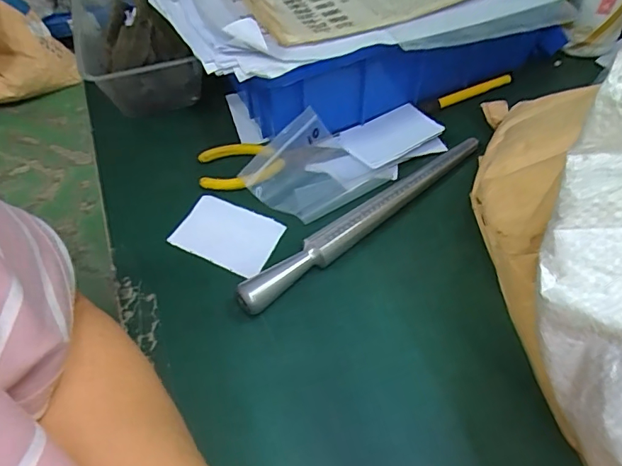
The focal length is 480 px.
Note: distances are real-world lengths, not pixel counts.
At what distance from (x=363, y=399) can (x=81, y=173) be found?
1.54 metres

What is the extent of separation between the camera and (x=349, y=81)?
37.4cm

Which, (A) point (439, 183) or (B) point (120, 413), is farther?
(A) point (439, 183)

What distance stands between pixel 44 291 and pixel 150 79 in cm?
25.9

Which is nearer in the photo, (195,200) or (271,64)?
(271,64)

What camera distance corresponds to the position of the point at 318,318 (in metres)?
0.33

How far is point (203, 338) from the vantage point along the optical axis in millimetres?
317

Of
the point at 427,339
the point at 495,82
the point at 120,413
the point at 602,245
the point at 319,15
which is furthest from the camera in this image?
the point at 495,82

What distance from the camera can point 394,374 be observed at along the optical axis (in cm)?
30.2

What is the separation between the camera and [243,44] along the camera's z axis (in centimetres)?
32.2

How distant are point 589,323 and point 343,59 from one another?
0.26 meters

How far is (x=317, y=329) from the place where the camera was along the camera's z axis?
12.64 inches

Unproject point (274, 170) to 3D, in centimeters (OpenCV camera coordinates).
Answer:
(-3.0, -5.2, 39.5)

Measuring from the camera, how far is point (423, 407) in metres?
0.29

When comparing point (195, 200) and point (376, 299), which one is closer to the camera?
point (376, 299)

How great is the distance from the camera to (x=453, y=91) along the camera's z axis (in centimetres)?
44.1

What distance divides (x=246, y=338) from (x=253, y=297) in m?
0.03

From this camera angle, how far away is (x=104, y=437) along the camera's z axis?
0.729ft

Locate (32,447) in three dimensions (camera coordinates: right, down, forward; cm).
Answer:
(-10.3, 7.9, 17.6)

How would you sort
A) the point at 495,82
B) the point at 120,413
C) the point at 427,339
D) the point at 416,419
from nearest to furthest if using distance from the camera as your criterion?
the point at 120,413, the point at 416,419, the point at 427,339, the point at 495,82

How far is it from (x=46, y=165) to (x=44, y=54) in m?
0.69

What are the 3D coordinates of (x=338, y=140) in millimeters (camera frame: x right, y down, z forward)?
(24, -81, 415)

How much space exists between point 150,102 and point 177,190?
0.11m
